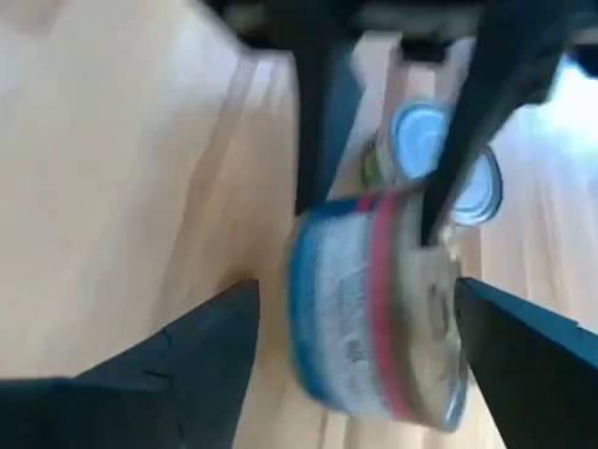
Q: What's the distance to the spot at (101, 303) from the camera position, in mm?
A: 160
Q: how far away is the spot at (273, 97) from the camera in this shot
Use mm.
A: 235
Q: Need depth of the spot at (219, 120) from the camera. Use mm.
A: 214
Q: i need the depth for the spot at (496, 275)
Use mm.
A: 261
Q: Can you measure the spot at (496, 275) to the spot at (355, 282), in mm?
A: 181
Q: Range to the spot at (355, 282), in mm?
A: 121
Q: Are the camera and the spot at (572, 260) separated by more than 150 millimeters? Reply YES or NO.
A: YES
